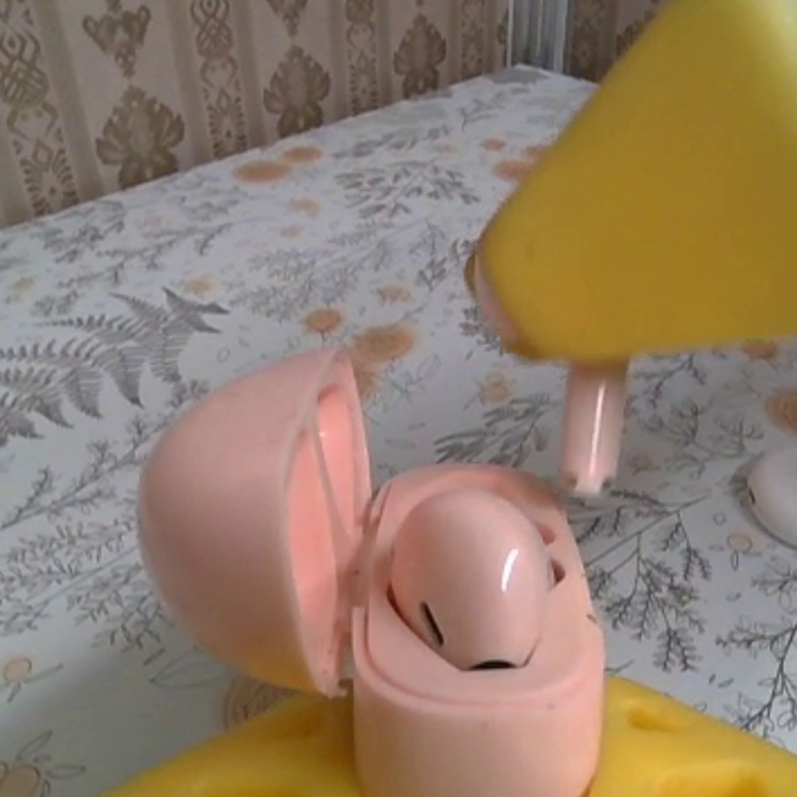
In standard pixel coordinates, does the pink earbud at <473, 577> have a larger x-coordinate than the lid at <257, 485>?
Yes.
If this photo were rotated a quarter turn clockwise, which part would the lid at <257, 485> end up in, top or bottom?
Top.
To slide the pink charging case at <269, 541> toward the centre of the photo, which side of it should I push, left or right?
Left.
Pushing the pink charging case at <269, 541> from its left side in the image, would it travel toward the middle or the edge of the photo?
The middle.
